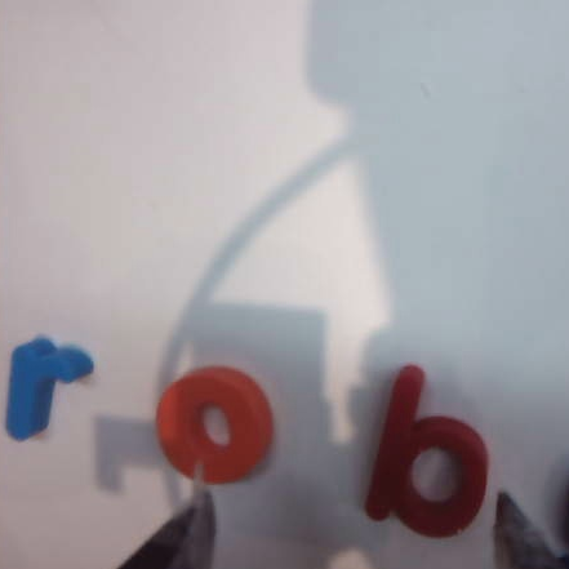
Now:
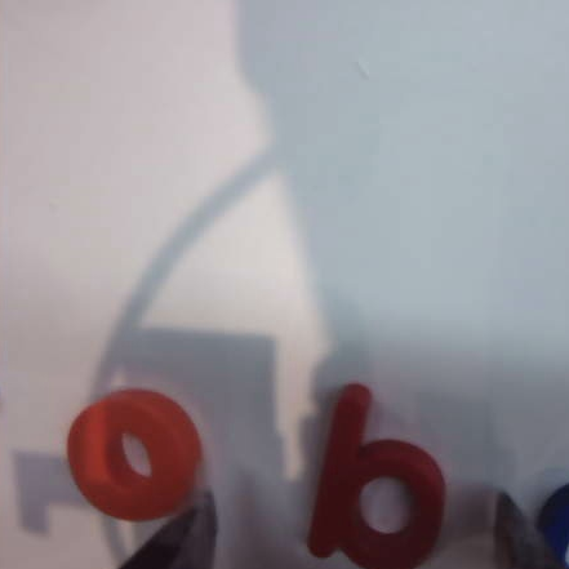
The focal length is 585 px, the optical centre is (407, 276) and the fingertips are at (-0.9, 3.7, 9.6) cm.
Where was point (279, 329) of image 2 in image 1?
[348, 311]
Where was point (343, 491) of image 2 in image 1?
[398, 461]
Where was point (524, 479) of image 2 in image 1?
[560, 453]
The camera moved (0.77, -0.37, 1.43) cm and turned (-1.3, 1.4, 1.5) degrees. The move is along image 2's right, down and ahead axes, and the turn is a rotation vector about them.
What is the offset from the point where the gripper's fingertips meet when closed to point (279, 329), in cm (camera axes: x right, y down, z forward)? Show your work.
Match in image 1: (348, 311)
Lens distortion: small
Corrected for the turn = (348, 311) rotated by (1.3, -1.4, -1.5) degrees = (334, 299)
Parallax in x = 334 - 279 = 55 px
Pixels from centre = 334 - 407 = -73 px
Depth = (focal length * move right - pixels from centre * move ahead) / parallax = (585 * 0.77 - (-73) * 1.43) / 55 = (450.45 - (-104.39)) / 55 = 554.84 / 55 = 10.1 cm
Right of the camera = (x - centre x) * depth / focal length = (279 - 407) * 10.1 / 585 = -2.2 cm
Down from the camera = (y - centre y) * depth / focal length = (329 - 276) * 10.1 / 585 = 0.9 cm
From the fingertips = (right, down, depth) - fingertips = (-2.2, 0.9, 10.1) - (-0.9, 3.7, 9.6) = (-1.3, -2.8, 0.5) cm
Is that point where the fingertips would close? no
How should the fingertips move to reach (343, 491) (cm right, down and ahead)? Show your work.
Match in image 1: (398, 461)
Lens distortion: small
Corrected for the turn = (398, 461) rotated by (1.3, -1.4, -1.5) degrees = (388, 447)
Parallax in x = 388 - 343 = 45 px
Pixels from centre = 388 - 407 = -19 px
Depth = (focal length * move right - pixels from centre * move ahead) / parallax = (585 * 0.77 - (-19) * 1.43) / 45 = (450.45 - (-27.17)) / 45 = 477.62 / 45 = 10.6 cm
Right of the camera = (x - centre x) * depth / focal length = (343 - 407) * 10.6 / 585 = -1.2 cm
Down from the camera = (y - centre y) * depth / focal length = (491 - 276) * 10.6 / 585 = 3.9 cm
From the fingertips = (right, down, depth) - fingertips = (-1.2, 3.9, 10.6) - (-0.9, 3.7, 9.6) = (-0.3, 0.2, 1.0) cm
Is that point where the fingertips would close? maybe
